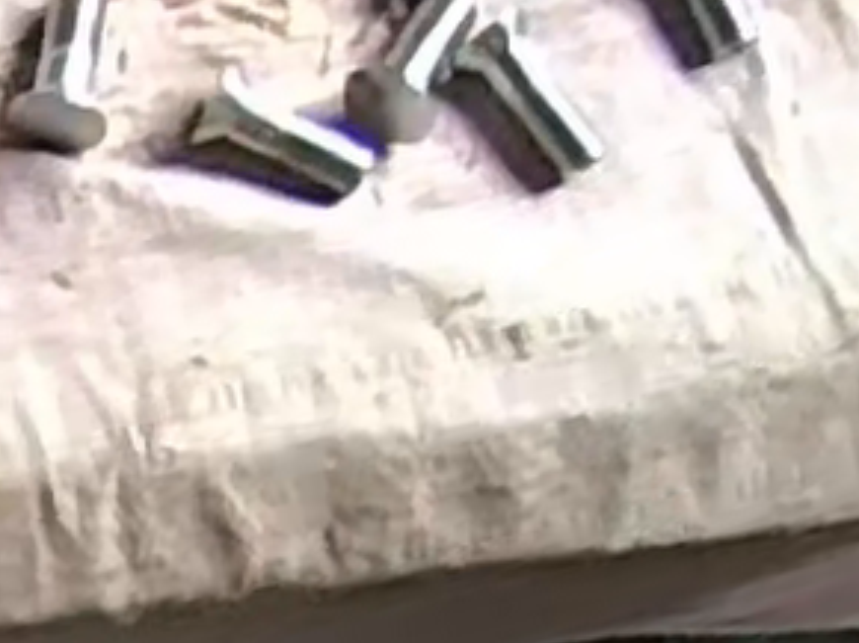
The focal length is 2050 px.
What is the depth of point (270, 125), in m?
0.402
